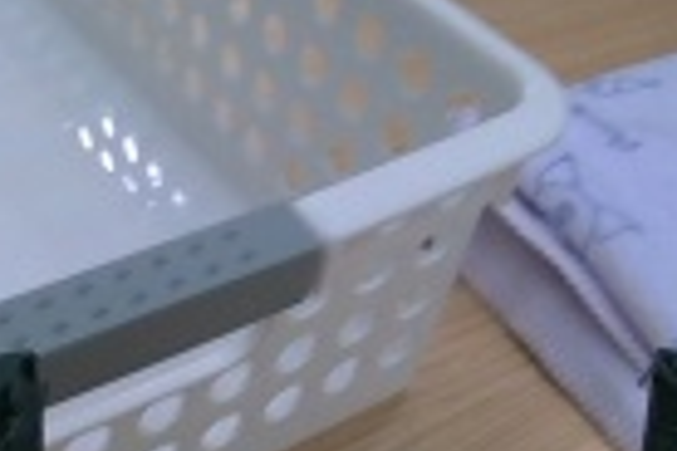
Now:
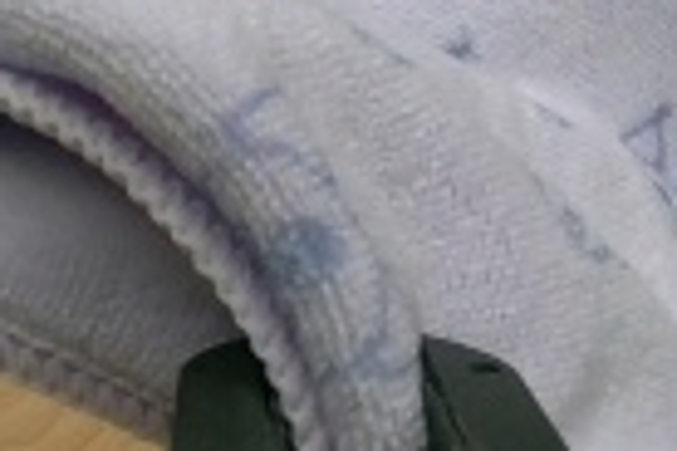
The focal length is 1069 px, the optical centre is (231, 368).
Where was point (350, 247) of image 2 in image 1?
out of view
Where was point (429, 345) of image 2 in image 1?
out of view
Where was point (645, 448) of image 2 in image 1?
out of view
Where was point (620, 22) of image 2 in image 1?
out of view
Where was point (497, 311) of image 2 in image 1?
out of view
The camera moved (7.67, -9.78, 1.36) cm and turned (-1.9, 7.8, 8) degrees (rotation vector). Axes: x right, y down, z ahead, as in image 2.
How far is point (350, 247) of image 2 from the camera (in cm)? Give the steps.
Same point in image 1: out of view, so can't triangulate
Depth ≈ 9.6 cm
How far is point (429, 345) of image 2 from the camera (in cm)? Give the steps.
Same point in image 1: out of view, so can't triangulate
Depth ≈ 10.3 cm
